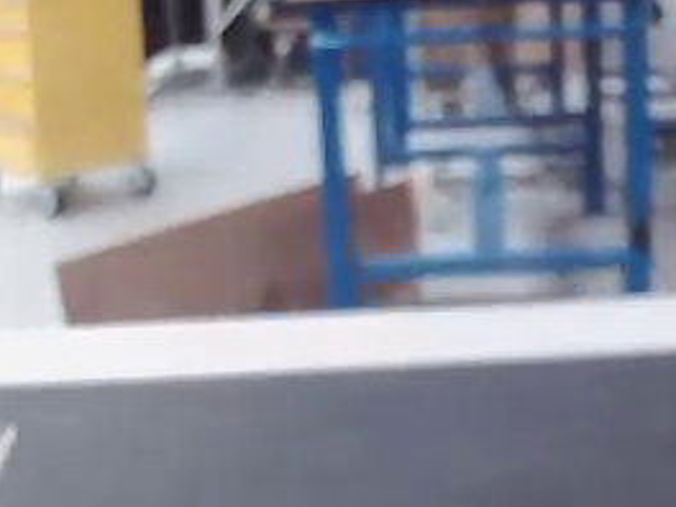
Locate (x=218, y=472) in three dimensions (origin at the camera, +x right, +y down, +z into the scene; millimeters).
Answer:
(-73, 132, 847)

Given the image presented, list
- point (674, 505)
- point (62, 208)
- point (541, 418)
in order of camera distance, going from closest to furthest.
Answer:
point (674, 505) < point (541, 418) < point (62, 208)

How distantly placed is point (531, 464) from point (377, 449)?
9.9 cm

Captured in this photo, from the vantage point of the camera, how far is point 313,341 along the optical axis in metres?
1.079

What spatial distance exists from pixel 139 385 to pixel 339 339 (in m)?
0.162

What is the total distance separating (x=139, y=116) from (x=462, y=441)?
14.080 feet

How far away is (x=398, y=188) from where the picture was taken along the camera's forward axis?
336.3cm

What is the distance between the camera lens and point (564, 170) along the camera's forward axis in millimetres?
4849

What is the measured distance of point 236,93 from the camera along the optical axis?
695.8 cm

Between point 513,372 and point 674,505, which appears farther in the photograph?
point 513,372

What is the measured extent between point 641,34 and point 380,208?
2.415 feet

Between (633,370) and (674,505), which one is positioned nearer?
(674,505)

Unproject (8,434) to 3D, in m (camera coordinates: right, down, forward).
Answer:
(-0.227, 0.120, 0.931)

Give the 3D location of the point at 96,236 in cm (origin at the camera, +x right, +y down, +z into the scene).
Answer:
(-78.7, -5.9, 449.6)

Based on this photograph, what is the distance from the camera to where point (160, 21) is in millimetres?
7469

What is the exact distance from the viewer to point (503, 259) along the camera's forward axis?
3.116 m

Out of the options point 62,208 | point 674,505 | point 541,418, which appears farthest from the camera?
point 62,208

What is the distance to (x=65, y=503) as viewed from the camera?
0.819 m

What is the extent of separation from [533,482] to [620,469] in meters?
0.052

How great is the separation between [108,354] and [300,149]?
450.4 centimetres

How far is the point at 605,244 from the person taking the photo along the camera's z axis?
3.994 m

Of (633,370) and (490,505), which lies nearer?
(490,505)

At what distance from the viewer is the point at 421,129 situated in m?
5.002
